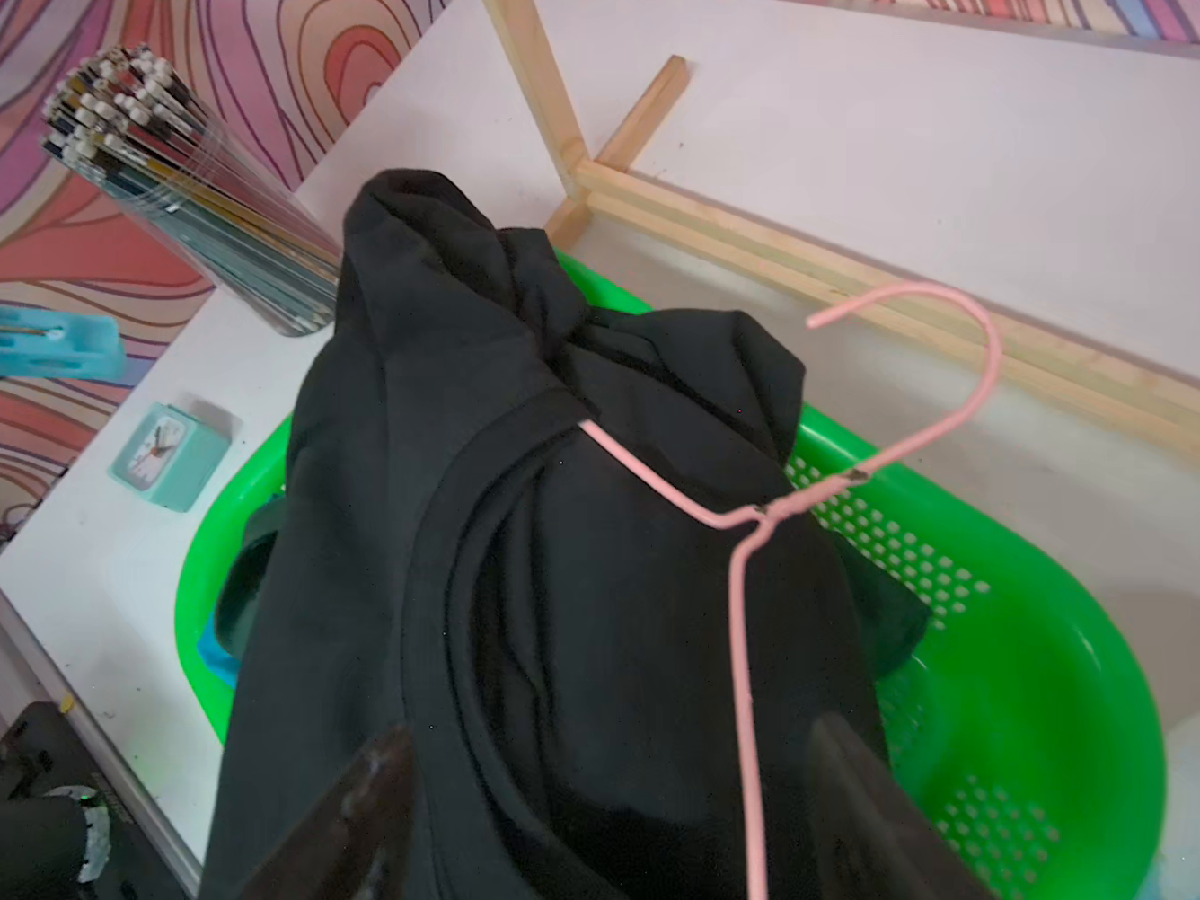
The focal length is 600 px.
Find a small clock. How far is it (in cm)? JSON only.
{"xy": [169, 459], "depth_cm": 43.5}
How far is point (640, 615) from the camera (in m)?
0.199
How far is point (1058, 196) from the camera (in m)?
0.383
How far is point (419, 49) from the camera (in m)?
0.615
